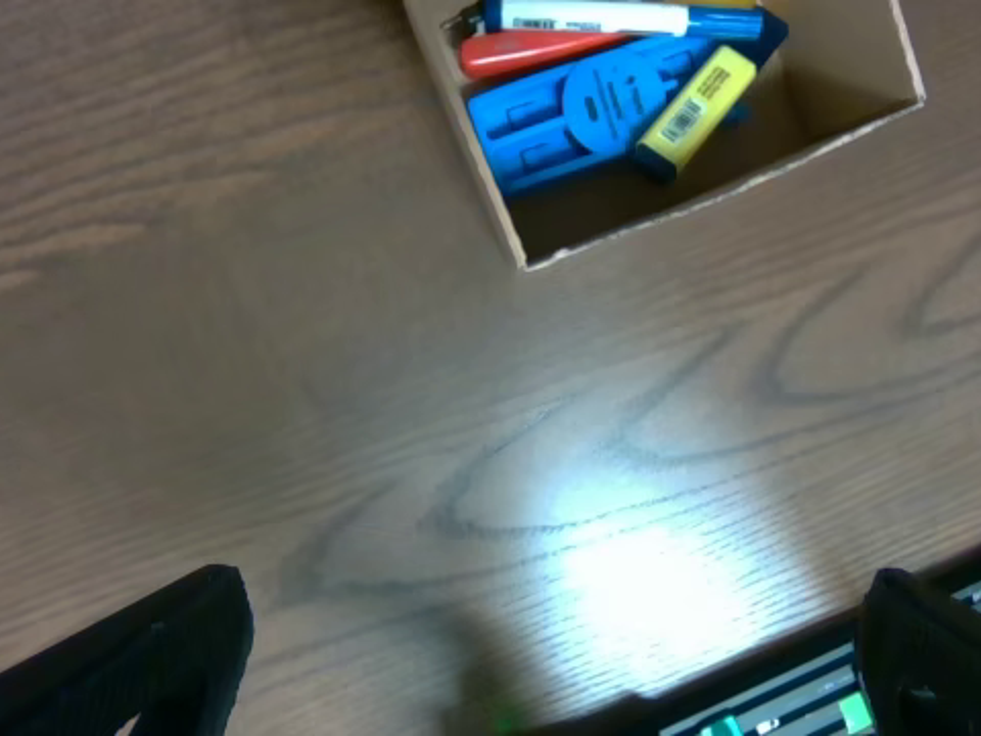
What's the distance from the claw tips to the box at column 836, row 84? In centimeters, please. 33.3 cm
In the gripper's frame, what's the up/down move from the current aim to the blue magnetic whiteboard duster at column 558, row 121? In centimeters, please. 3.6 cm up
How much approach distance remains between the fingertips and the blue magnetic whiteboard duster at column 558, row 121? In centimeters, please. 29.2 cm
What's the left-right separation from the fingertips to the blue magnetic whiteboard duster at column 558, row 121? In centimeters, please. 0.5 cm right
